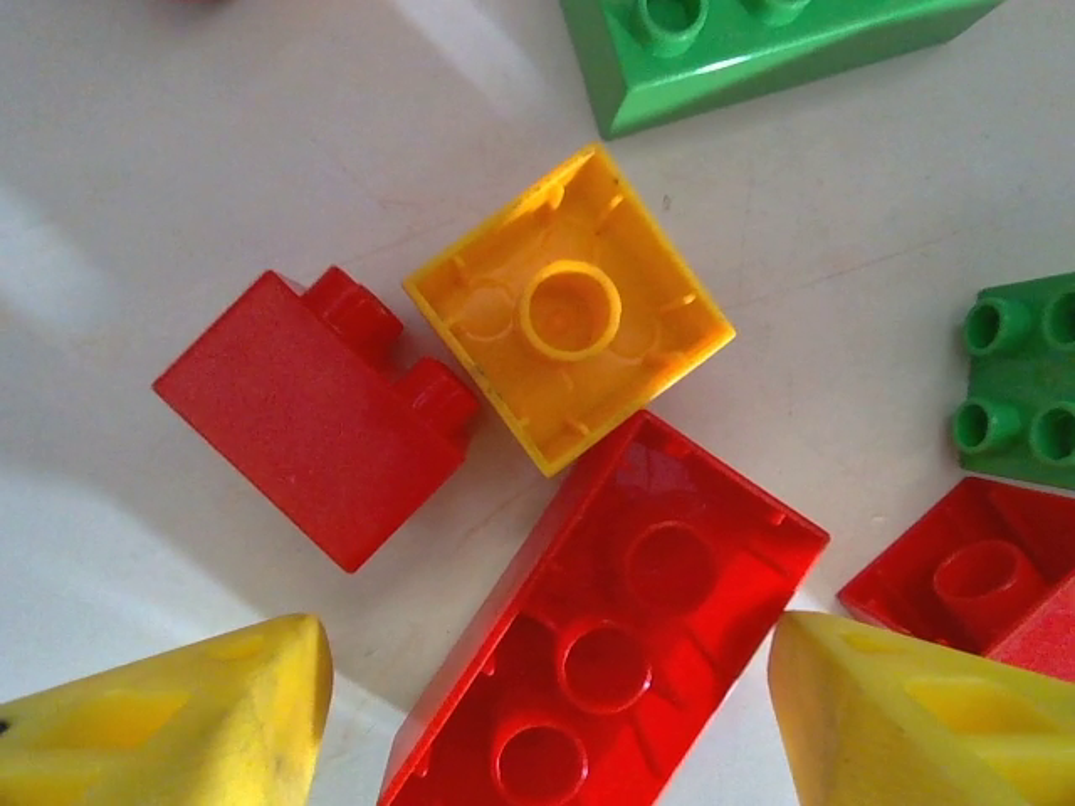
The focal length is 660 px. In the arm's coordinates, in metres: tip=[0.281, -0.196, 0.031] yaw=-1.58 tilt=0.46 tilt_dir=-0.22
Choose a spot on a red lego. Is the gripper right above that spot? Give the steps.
Red lego: pixel (286, 385)
Going straight down, the gripper lands at: (549, 647)
Error right in the image ≈ -0.030 m
Error up in the image ≈ 0.038 m
Image right, in the arm's axes = (cos(yaw), sin(yaw)) = (cos(-1.58), sin(-1.58)) = (-0.009, -1.000)
Image up, in the arm's axes = (-sin(yaw), cos(yaw)) = (1.000, -0.009)
Move = error right × image right + error up × image up = -0.030 × (-0.009, -1.000) + 0.038 × (1.000, -0.009) = (0.038, 0.030) m
New position = tip + move = (0.281, -0.196) + (0.038, 0.030) = (0.319, -0.166) m
Length of the move = √(0.038² + 0.030²) = 0.048 m
Lined up (within 0.02 m)? 0.048 ≥ 0.02, so no
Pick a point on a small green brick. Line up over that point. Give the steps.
Small green brick: pixel (1013, 427)
Going straight down, the gripper lands at: (549, 647)
Error right in the image ≈ 0.072 m
Error up in the image ≈ 0.031 m
Image right, in the arm's axes = (cos(yaw), sin(yaw)) = (cos(-1.58), sin(-1.58)) = (-0.009, -1.000)
Image up, in the arm's axes = (-sin(yaw), cos(yaw)) = (1.000, -0.009)
Move = error right × image right + error up × image up = 0.072 × (-0.009, -1.000) + 0.031 × (1.000, -0.009) = (0.030, -0.072) m
New position = tip + move = (0.281, -0.196) + (0.030, -0.072) = (0.311, -0.268) m
Length of the move = √(0.030² + (-0.072)²) = 0.078 m
Lined up before the move (within 0.02 m)? 0.078 ≥ 0.02, so no
